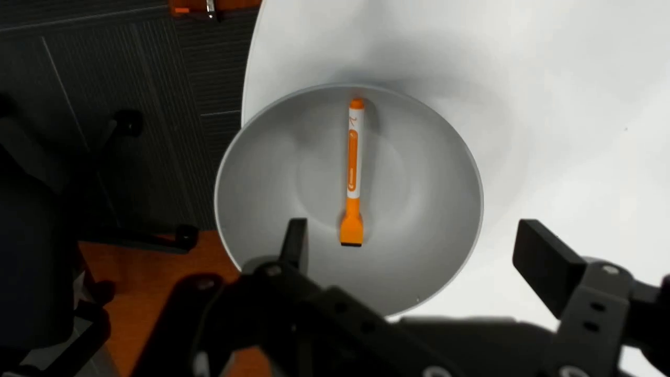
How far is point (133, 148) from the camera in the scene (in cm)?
110.8

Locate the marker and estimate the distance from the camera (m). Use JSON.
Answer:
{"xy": [354, 167], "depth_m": 0.284}

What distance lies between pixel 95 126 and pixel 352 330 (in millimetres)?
1239

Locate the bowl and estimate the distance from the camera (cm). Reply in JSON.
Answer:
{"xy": [430, 183], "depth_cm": 29.3}

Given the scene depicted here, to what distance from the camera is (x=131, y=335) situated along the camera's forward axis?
56.34 inches

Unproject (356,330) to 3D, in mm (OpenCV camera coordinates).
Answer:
(4, 30, 83)

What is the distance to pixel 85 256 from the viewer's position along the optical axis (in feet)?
4.228

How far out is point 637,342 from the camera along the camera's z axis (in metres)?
0.115

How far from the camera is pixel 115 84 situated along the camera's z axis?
1033 mm

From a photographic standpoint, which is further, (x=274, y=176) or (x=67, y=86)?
(x=67, y=86)

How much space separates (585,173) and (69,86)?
1218mm

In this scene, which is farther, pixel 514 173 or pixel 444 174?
pixel 514 173

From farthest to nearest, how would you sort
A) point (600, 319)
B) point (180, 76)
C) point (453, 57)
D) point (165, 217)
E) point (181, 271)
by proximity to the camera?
point (181, 271) → point (165, 217) → point (180, 76) → point (453, 57) → point (600, 319)

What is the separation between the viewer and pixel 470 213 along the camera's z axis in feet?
0.838

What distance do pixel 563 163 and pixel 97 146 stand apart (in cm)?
108.2

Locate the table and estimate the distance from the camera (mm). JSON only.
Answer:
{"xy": [565, 115], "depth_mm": 276}

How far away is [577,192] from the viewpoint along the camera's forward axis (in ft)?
0.988

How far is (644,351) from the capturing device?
4.57 inches

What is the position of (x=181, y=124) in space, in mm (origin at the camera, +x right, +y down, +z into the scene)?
(-433, -181, 1065)

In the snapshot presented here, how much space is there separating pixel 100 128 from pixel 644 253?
1.227m
